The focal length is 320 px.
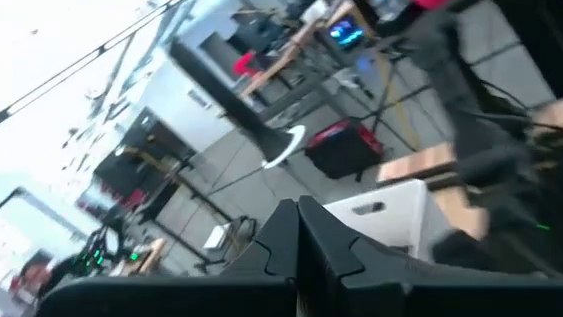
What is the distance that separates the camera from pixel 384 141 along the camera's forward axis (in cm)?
279.9

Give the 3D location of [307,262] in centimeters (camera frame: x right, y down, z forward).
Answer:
(0.7, 2.7, 8.6)

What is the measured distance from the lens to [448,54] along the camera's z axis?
0.488 metres

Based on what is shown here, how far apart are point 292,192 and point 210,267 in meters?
1.182

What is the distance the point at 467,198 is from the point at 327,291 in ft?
1.411

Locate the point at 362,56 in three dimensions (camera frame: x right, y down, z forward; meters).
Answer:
(0.978, -1.239, 3.949)

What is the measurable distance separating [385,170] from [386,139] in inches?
70.70

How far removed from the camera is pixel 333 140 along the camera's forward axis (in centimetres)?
268.9

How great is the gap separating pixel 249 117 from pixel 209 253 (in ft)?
6.393

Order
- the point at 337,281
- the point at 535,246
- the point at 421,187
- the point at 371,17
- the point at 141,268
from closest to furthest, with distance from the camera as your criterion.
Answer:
the point at 337,281, the point at 535,246, the point at 421,187, the point at 371,17, the point at 141,268

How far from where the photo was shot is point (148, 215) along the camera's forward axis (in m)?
2.991

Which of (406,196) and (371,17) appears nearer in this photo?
(406,196)

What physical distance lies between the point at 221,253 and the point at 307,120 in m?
1.687

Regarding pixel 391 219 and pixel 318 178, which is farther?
pixel 318 178

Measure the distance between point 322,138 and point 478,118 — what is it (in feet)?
7.525

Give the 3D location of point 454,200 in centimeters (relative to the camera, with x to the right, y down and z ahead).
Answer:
(43.5, 10.6, 82.7)

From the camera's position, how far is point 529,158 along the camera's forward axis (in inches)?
15.72

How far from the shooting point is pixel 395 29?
109.8cm

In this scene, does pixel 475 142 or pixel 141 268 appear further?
pixel 141 268

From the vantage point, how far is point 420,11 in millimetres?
1073

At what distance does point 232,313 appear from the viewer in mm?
35

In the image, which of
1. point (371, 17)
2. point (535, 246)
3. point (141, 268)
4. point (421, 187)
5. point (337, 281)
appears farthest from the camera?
point (141, 268)

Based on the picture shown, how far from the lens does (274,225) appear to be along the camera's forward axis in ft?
0.266
